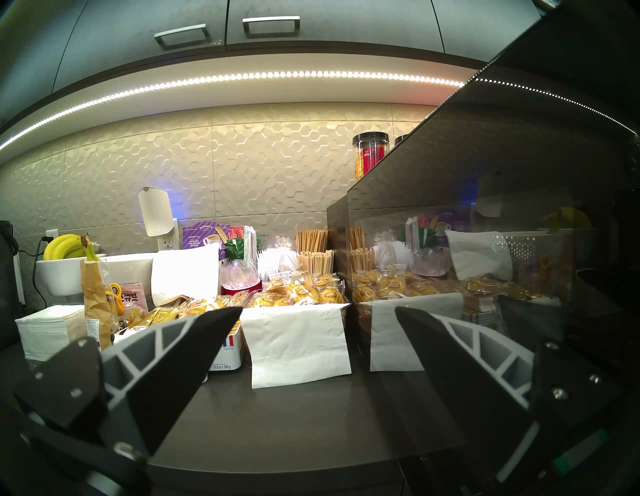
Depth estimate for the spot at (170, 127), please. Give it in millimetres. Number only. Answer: 728
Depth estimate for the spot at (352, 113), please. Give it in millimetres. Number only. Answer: 781
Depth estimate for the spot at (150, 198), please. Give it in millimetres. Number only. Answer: 663
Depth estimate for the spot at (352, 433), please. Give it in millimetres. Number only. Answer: 268
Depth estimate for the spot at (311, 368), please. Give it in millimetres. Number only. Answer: 382
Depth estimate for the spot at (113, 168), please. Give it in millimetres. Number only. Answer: 718
